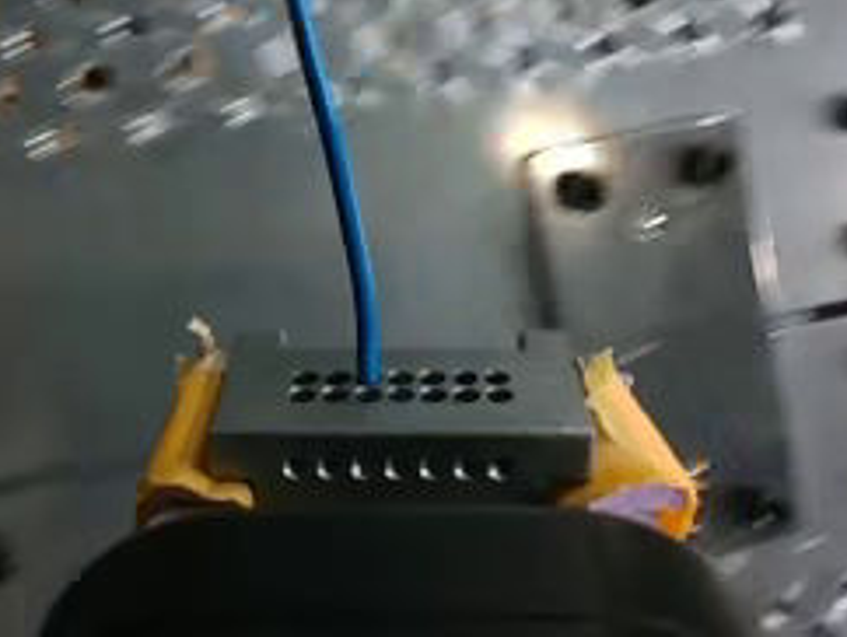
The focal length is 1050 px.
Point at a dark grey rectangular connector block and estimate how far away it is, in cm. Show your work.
Location: (470, 432)
Opposite edges: (215, 421), (589, 421)
Apparent size = 589 - 215 = 374 px
True size ≈ 4.0 cm
Depth = focal length · true size / apparent size = 1050 · 4.0 / 374 = 11.2 cm
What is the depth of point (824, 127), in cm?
24.3
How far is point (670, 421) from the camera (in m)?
0.239
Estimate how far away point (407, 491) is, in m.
0.114
